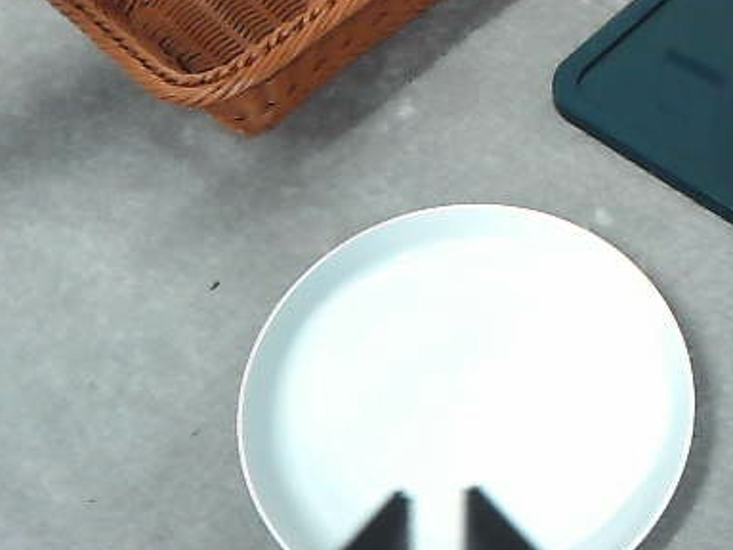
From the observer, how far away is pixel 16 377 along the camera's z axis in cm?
42.3

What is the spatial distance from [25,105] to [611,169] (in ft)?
1.12

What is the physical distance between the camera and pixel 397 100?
1.535 feet

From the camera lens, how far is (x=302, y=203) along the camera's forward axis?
0.44 m

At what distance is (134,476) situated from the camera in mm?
380

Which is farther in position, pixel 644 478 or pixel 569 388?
pixel 569 388

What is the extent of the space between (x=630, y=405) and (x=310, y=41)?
22.6 cm

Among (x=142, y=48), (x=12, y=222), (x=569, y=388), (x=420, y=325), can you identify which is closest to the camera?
(x=569, y=388)

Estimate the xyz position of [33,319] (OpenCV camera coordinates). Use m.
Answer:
(-0.163, 0.023, 0.439)

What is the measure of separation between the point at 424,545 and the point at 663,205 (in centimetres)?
19.2

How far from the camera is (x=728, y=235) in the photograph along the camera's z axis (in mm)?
379

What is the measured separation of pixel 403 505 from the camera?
0.413 ft

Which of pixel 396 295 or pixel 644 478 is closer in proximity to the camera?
pixel 644 478

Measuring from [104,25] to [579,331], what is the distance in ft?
0.94

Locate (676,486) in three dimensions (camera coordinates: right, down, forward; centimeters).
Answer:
(12.1, 8.2, 32.5)

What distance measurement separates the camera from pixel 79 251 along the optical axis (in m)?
0.46

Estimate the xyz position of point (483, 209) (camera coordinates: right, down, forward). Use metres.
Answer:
(0.054, -0.030, 0.392)

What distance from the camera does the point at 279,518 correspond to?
13.29 inches

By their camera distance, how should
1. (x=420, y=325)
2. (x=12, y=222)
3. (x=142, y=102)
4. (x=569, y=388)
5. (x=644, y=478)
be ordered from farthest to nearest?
(x=142, y=102), (x=12, y=222), (x=420, y=325), (x=569, y=388), (x=644, y=478)

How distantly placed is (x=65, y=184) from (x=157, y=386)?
147 millimetres

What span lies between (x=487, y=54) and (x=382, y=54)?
60mm

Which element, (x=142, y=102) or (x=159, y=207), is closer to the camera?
(x=159, y=207)

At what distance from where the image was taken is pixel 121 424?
15.56 inches
